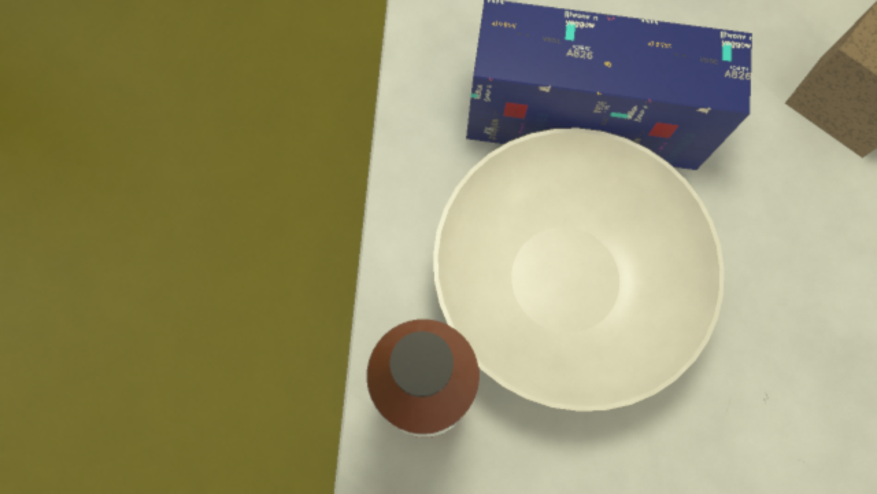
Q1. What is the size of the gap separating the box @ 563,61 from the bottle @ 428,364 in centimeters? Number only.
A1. 16.8

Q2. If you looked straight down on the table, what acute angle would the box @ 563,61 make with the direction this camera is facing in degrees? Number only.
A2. 84

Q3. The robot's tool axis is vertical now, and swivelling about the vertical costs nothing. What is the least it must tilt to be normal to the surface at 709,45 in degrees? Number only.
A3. 0

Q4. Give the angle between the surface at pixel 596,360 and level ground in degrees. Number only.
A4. 32

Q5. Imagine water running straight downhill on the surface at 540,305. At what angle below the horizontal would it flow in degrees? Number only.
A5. 0

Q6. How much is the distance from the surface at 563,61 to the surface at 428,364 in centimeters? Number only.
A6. 24.2

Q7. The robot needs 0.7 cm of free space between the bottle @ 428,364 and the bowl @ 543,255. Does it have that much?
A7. No.

